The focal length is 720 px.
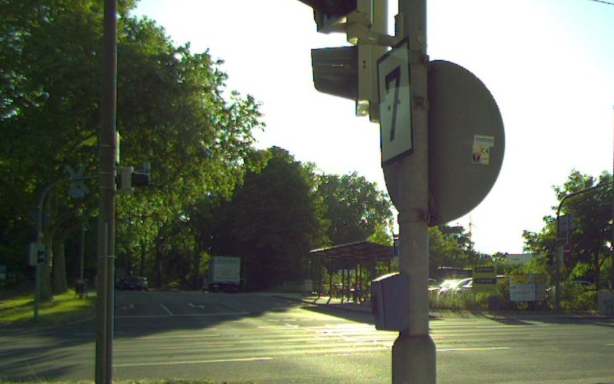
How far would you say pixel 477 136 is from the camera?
258 cm

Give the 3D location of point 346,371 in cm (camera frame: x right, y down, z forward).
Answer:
(63, 278, 1151)

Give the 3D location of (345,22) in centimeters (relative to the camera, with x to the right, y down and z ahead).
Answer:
(14, -56, 254)

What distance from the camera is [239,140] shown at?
4239 cm

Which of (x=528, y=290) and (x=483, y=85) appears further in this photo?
(x=528, y=290)

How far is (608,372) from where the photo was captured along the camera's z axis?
417 inches

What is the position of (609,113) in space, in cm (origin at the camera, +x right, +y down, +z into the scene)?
(1496, -384, 3409)

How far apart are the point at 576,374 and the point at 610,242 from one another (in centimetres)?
3017

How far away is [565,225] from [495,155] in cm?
3571

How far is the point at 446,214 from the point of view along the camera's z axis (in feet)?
8.24

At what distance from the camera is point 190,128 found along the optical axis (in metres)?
40.5

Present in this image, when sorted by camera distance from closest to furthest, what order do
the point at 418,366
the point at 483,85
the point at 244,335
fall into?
the point at 483,85
the point at 418,366
the point at 244,335

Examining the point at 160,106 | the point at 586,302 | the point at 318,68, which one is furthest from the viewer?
the point at 160,106

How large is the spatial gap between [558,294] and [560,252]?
288cm

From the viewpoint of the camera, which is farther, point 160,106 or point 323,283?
point 323,283

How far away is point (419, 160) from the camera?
2.58m

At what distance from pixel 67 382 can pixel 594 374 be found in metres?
7.65

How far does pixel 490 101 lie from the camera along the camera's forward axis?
261 centimetres

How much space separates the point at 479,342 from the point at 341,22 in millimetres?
14634

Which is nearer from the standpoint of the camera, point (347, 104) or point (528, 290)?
point (347, 104)

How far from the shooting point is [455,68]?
2577mm

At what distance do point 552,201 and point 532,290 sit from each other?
6.86 m

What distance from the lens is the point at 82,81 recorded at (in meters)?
31.7
